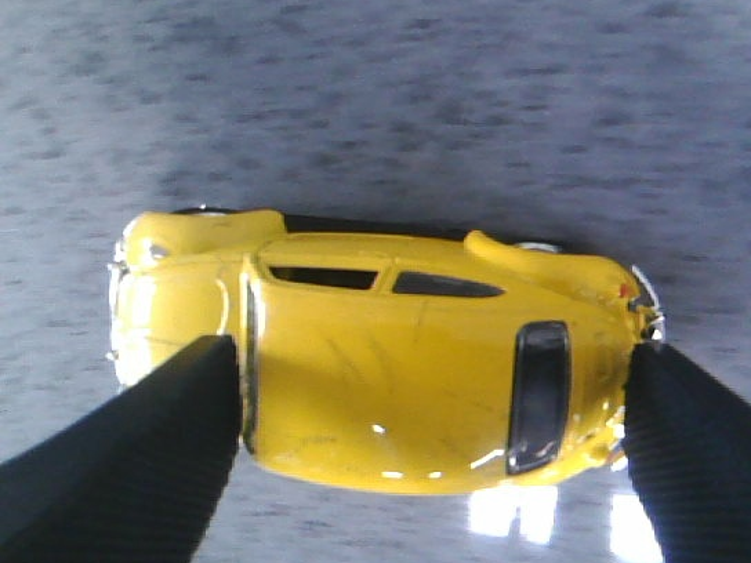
How far away does the yellow beetle seen at column 416, row 360 sit from the point where this was shot (centimeters)? Round it. Digits only.
Answer: 11
What's the overall length of the yellow beetle seen at column 416, row 360 (centimeters)? Round it. Digits only.
Answer: 9
